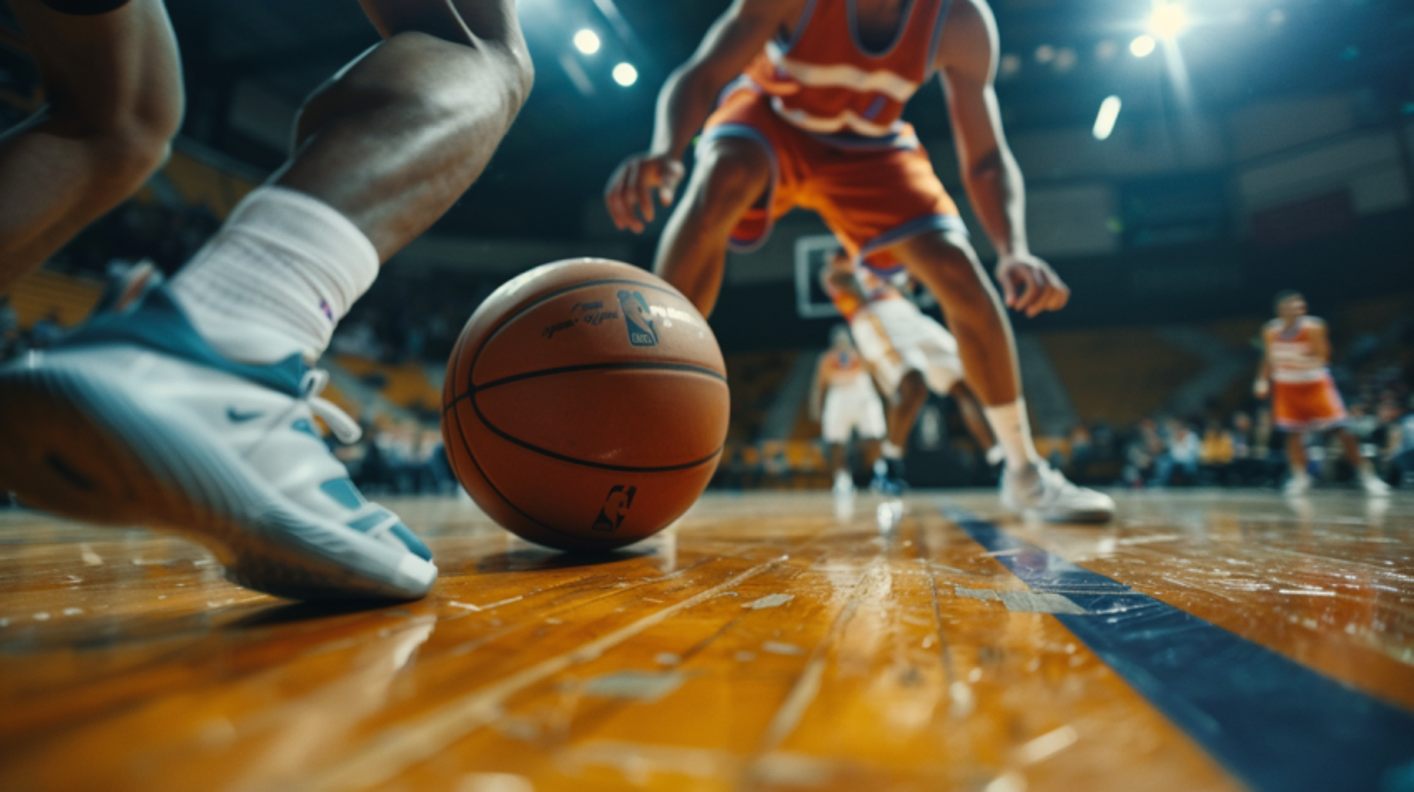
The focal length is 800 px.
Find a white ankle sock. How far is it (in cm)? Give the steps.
Position in the image: (276, 277)
Opposite edges: (193, 323), (361, 232)
Size in the image = sqrt((361 - 193)^2 + (323 - 232)^2) = 191 px
True size ≈ 12.3 cm
Distance from the camera = focal length * true size / size in the image = 800 * 12.3 / 191 = 51.5 cm
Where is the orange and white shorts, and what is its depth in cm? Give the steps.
Position in the image: (835, 180)
Opposite edges: (706, 127), (965, 233)
Size in the image = sqrt((965 - 706)^2 + (233 - 127)^2) = 280 px
True size ≈ 46.6 cm
Distance from the camera = focal length * true size / size in the image = 800 * 46.6 / 280 = 133.1 cm
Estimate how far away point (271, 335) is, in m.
0.507
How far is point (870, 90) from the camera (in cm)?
129.3
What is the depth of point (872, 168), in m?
1.329
